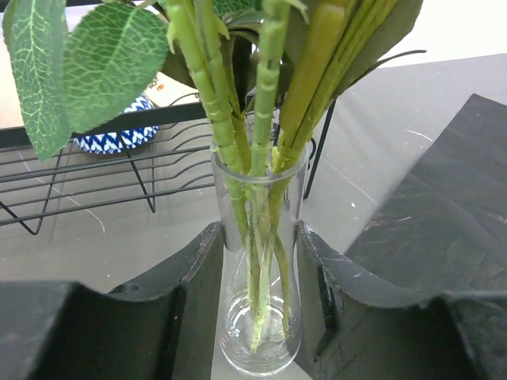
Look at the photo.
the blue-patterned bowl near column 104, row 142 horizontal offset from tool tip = 0.193 m to the left.
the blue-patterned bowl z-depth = 0.382 m.
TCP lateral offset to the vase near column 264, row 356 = 0.005 m to the right.
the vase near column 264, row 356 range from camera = 0.241 m.
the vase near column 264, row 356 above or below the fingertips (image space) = Below.
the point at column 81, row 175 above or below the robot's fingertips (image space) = Above.
